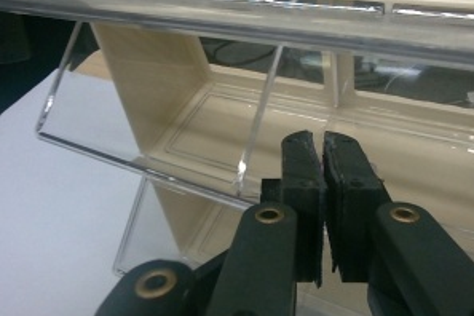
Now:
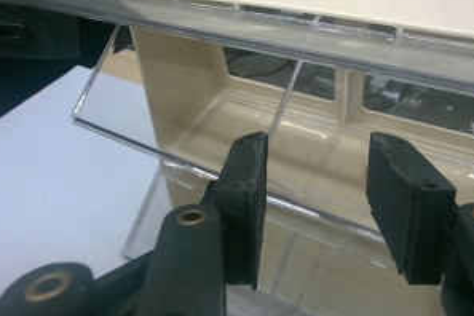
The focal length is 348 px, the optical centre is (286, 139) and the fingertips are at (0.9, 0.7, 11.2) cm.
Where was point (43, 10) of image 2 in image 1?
out of view
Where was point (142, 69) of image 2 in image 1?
[112, 69]
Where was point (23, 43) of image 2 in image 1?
out of view
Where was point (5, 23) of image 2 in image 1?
out of view
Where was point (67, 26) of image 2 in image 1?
[11, 26]
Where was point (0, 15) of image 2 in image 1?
out of view
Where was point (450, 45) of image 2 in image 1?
[448, 17]
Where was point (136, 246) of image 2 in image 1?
[129, 258]
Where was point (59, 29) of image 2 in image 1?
[0, 30]
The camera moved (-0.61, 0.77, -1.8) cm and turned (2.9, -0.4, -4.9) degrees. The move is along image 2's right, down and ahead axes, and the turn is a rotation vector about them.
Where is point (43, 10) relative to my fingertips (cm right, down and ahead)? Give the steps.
Match in image 1: out of view, so can't triangulate
Estimated depth ~ 14.8 cm
Right of the camera = (x - centre x) * depth / focal length = (43 - 286) * 14.8 / 348 = -10.3 cm
Down from the camera = (y - centre y) * depth / focal length = (10 - 139) * 14.8 / 348 = -5.5 cm
From the fingertips = (right, down, depth) - fingertips = (-10.3, -5.5, 14.8) - (0.9, 0.7, 11.2) = (-11.2, -6.2, 3.6) cm
Between the fingers? no
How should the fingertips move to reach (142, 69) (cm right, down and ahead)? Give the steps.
Match in image 1: (112, 69)
Lens distortion: small
Corrected for the turn = (112, 69) rotated by (-2.9, 0.4, 4.9) degrees = (122, 73)
Parallax in x = 122 - 142 = -20 px
Pixels from centre = 122 - 286 = -164 px
Depth = (focal length * move right - pixels from centre * move ahead) / parallax = (348 * (-0.61) - (-164) * (-1.8)) / (-20) = (-212.28 - 295.2) / (-20) = -507.48 / (-20) = 25.4 cm
Right of the camera = (x - centre x) * depth / focal length = (142 - 286) * 25.4 / 348 = -10.5 cm
Down from the camera = (y - centre y) * depth / focal length = (69 - 139) * 25.4 / 348 = -5.1 cm
From the fingertips = (right, down, depth) - fingertips = (-10.5, -5.1, 25.4) - (0.9, 0.7, 11.2) = (-11.4, -5.8, 14.2) cm
Between the fingers? no
